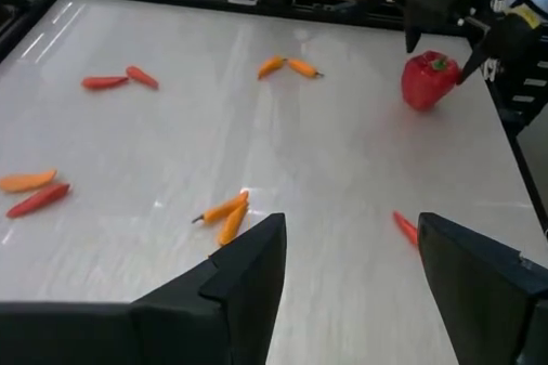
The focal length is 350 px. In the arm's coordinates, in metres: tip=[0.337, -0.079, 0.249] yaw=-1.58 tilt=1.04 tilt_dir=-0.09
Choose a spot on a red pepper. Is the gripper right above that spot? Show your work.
Red pepper: pixel (431, 70)
Where the gripper would land: below the image
Error right in the image ≈ 0.158 m
Error up in the image ≈ 0.343 m
Image right, in the arm's axes = (cos(yaw), sin(yaw)) = (cos(-1.58), sin(-1.58)) = (-0.009, -1.000)
Image up, in the arm's axes = (-sin(yaw), cos(yaw)) = (1.000, -0.009)
Move = error right × image right + error up × image up = 0.158 × (-0.009, -1.000) + 0.343 × (1.000, -0.009) = (0.342, -0.161) m
New position = tip + move = (0.337, -0.079) + (0.342, -0.161) = (0.679, -0.240) m
Length of the move = √(0.342² + (-0.161)²) = 0.378 m
Lined up (within 0.02 m)? 0.378 ≥ 0.02, so no
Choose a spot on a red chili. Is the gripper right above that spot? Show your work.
Red chili: pixel (53, 192)
Where the gripper would land: below the image
Error right in the image ≈ -0.261 m
Error up in the image ≈ 0.161 m
Image right, in the arm's axes = (cos(yaw), sin(yaw)) = (cos(-1.58), sin(-1.58)) = (-0.009, -1.000)
Image up, in the arm's axes = (-sin(yaw), cos(yaw)) = (1.000, -0.009)
Move = error right × image right + error up × image up = -0.261 × (-0.009, -1.000) + 0.161 × (1.000, -0.009) = (0.163, 0.260) m
New position = tip + move = (0.337, -0.079) + (0.163, 0.260) = (0.500, 0.181) m
Length of the move = √(0.163² + 0.260²) = 0.307 m
Lined up (within 0.02 m)? 0.307 ≥ 0.02, so no
